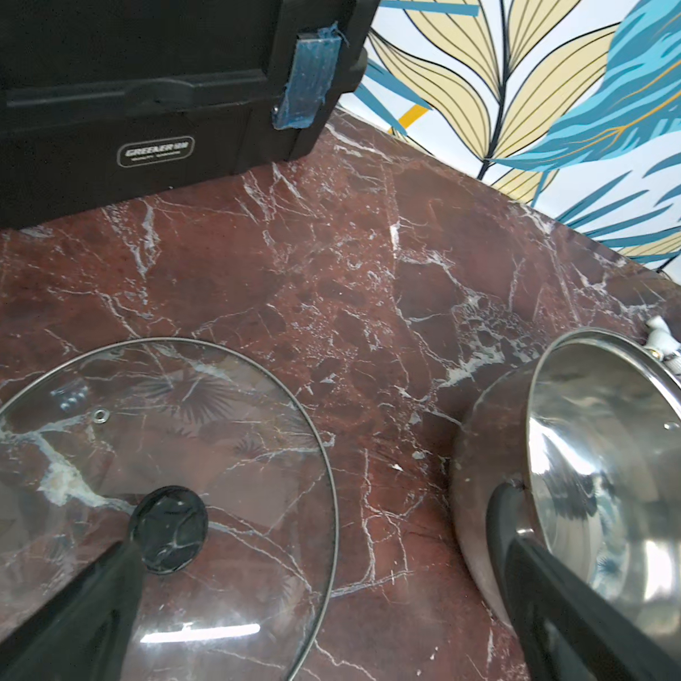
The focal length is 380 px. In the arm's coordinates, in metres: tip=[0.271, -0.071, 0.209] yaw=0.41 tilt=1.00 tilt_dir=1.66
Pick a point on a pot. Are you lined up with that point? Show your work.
Pot: at (587, 431)
Spot straight below the gripper: (208, 546)
Offset right in the picture ≈ 0.371 m
Offset up in the picture ≈ 0.096 m
Picture right, in the arm's axes = (cos(yaw), sin(yaw)) = (cos(0.41), sin(0.41)) = (0.917, 0.399)
Picture up, in the arm's axes = (-sin(yaw), cos(yaw)) = (-0.399, 0.917)
Move = offset right × picture right + offset up × picture up = 0.371 × (0.917, 0.399) + 0.096 × (-0.399, 0.917) = (0.302, 0.236) m
Goal = tip + move = (0.271, -0.071) + (0.302, 0.236) = (0.573, 0.165) m
Length of the move = √(0.302² + 0.236²) = 0.383 m
Lined up (within 0.02 m)? 0.383 ≥ 0.02, so no
